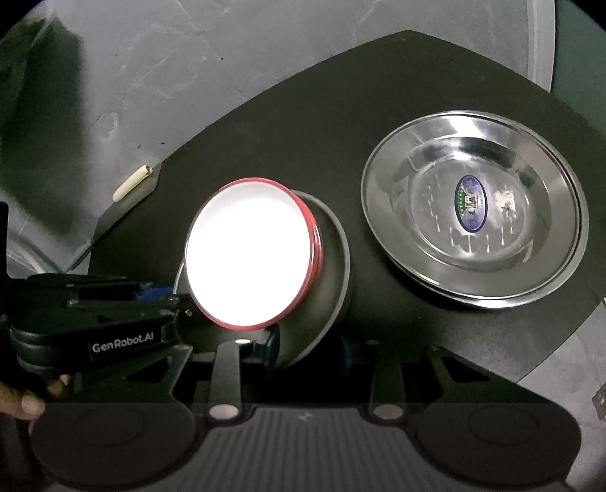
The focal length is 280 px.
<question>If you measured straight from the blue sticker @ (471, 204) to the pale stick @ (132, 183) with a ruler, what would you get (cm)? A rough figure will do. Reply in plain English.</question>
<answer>The blue sticker @ (471, 204) and the pale stick @ (132, 183) are 47 centimeters apart.</answer>
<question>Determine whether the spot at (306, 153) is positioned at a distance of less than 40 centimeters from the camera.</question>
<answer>Yes.</answer>
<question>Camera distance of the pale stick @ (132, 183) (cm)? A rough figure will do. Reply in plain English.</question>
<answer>From the viewpoint of this photo, the pale stick @ (132, 183) is 38 centimeters away.</answer>
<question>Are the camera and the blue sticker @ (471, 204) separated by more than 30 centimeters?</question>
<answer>No.</answer>
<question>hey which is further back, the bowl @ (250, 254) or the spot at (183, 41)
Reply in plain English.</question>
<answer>Comparing how far the bowl @ (250, 254) and the spot at (183, 41) are from the camera, the farther is the spot at (183, 41).</answer>
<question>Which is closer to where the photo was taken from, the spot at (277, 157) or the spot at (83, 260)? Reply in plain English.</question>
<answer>Out of the spot at (277, 157) and the spot at (83, 260), closest to the camera is the spot at (277, 157).</answer>
